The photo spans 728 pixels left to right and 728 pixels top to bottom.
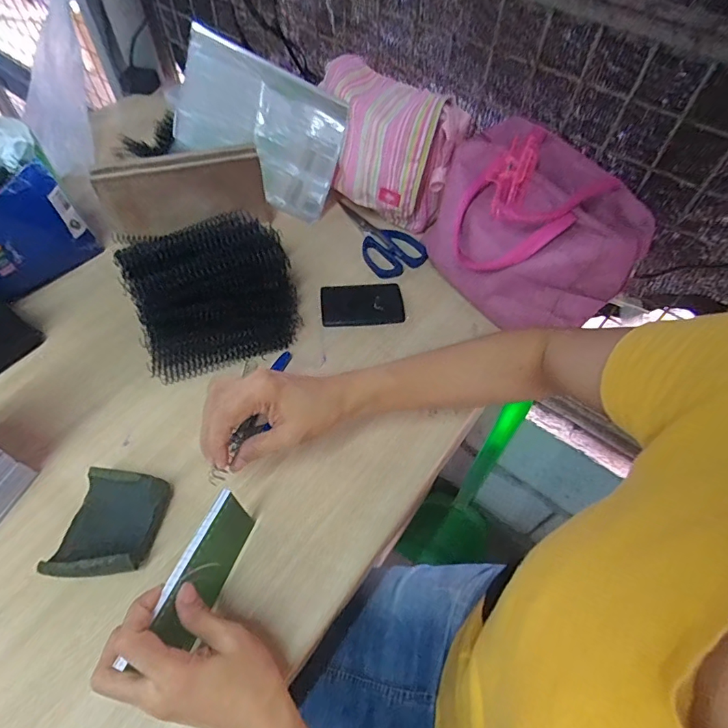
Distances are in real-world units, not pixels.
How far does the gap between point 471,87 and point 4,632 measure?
763mm

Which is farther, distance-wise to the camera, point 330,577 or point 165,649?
point 330,577

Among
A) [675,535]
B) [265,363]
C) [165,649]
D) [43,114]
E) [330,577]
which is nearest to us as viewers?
[675,535]

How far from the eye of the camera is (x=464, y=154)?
1.862 ft

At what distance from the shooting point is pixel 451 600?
22.30 inches

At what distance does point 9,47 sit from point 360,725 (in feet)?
6.11

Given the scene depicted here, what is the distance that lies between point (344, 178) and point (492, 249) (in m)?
0.25

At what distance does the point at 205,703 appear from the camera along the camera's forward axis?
0.30 m

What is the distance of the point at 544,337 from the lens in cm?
43.5

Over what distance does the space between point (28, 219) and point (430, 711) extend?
0.70 meters

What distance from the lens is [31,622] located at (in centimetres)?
38.2

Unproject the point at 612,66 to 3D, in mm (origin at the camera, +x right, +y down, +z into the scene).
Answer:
(292, -350, 547)

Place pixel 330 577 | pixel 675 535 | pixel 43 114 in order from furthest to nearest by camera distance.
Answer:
pixel 43 114, pixel 330 577, pixel 675 535

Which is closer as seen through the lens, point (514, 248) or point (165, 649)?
point (165, 649)

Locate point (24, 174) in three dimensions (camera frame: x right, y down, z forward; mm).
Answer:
(-370, -206, 507)

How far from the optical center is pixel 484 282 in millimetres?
553

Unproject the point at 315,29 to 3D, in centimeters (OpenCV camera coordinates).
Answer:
(-7.1, -49.3, 68.6)

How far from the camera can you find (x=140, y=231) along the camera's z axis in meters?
0.61

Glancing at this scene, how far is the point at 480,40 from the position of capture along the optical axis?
570 mm

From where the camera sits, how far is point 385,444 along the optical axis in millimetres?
490

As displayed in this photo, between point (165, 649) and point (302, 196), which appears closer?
point (165, 649)

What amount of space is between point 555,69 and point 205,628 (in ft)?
2.22

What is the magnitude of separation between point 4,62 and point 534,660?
1.99m
